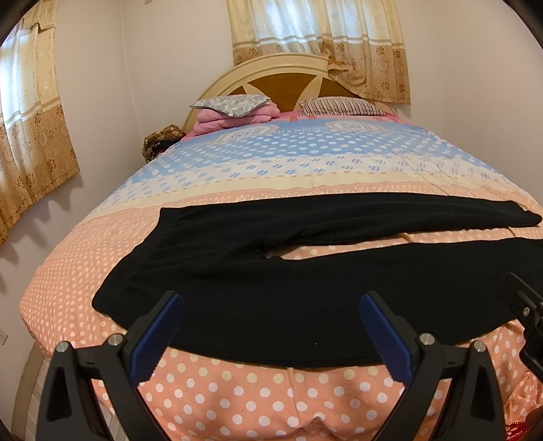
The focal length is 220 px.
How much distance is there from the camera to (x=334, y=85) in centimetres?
150.2

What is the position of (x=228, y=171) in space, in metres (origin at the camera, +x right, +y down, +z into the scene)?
(-0.118, -0.136, 0.592)

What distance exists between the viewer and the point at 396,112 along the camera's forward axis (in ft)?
5.150

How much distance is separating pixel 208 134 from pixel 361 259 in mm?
1287

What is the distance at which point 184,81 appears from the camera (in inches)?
61.30

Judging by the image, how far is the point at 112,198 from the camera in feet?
2.045

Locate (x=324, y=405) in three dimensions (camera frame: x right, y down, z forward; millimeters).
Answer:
(44, 150, 129)

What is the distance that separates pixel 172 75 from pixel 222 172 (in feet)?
5.497

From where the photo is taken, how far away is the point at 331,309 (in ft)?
0.654

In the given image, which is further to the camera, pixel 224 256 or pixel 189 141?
pixel 189 141

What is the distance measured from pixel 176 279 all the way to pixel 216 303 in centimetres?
6.8

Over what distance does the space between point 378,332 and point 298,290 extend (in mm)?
152

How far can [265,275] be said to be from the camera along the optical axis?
0.822 feet

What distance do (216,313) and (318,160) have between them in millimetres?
499

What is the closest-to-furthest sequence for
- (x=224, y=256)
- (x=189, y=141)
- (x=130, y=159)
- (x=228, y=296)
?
(x=228, y=296) < (x=224, y=256) < (x=189, y=141) < (x=130, y=159)

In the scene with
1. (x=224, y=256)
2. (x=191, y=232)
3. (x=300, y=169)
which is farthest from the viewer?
(x=300, y=169)

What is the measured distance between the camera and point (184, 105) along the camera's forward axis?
1.669m

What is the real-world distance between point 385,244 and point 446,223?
11.5cm

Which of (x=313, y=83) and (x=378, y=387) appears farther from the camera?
(x=313, y=83)

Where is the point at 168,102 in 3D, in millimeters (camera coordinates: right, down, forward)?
(-935, -1095, 1641)

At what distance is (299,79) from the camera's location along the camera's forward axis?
151.0 centimetres

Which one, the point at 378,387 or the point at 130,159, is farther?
the point at 130,159

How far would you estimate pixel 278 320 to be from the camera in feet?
0.656
